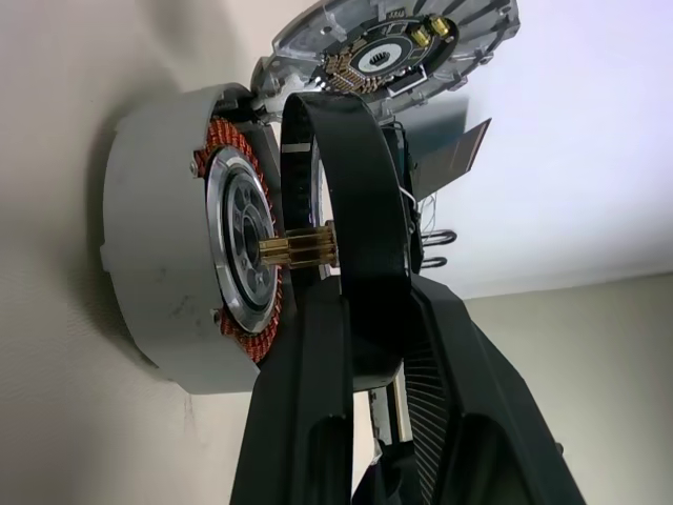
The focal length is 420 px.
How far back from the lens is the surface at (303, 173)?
Maybe 16.8 cm.
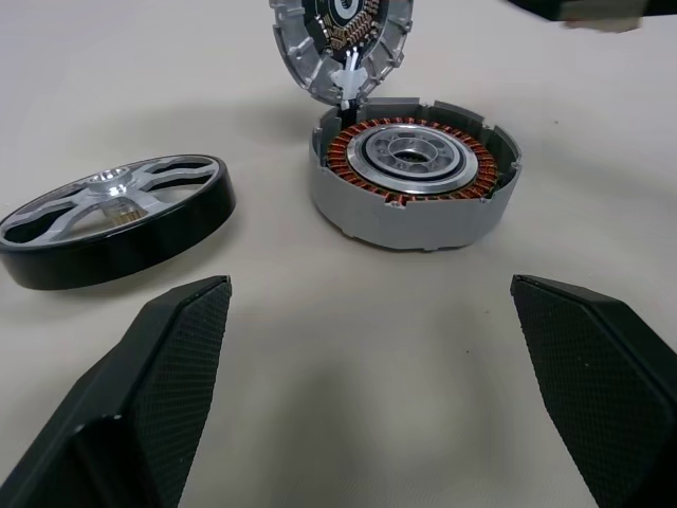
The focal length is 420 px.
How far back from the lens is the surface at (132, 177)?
Maybe 16.1 cm.
